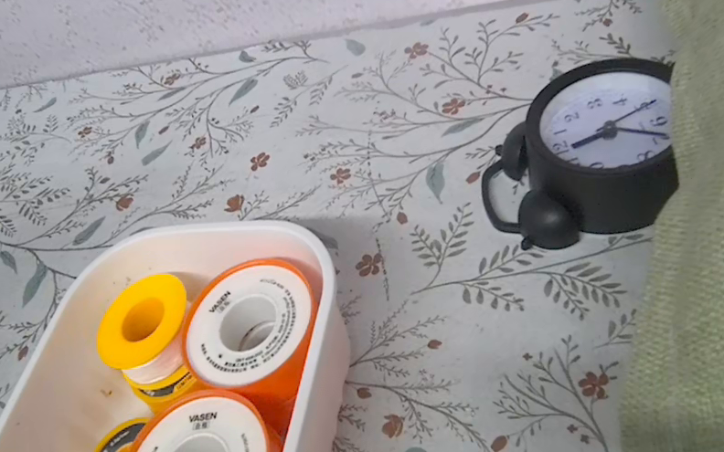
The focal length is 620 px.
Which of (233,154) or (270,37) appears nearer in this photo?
(233,154)

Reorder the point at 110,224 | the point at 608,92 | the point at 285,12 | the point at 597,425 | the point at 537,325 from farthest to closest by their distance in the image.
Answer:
the point at 285,12 > the point at 110,224 > the point at 608,92 > the point at 537,325 > the point at 597,425

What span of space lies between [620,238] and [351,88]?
9.48 inches

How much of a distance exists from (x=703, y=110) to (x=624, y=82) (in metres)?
0.101

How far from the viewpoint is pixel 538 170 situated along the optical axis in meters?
0.339

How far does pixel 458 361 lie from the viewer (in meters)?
0.313

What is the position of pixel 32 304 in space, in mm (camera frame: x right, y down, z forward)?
(-247, 56, 444)

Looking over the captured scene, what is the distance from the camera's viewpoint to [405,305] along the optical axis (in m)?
0.346

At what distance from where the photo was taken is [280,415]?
29.0 centimetres

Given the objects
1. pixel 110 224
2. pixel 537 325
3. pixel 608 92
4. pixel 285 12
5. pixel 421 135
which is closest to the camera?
pixel 537 325

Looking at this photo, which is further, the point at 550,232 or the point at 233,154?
the point at 233,154

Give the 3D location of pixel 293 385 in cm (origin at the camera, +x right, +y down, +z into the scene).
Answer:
(-3.3, 7.2, 28.6)

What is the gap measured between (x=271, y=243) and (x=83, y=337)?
0.121 metres

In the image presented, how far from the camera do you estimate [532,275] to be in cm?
33.4

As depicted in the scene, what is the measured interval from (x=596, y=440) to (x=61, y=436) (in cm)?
27.1

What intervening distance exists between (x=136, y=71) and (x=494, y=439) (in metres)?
0.501

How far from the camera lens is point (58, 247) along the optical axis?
1.572 ft

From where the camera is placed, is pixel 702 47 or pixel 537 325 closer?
pixel 702 47

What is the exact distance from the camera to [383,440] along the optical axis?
0.298 m

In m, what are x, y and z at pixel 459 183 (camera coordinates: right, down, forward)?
(0.060, -0.023, 0.392)

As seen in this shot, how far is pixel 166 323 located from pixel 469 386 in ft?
0.540

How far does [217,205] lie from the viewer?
45.4cm

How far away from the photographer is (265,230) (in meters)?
0.322
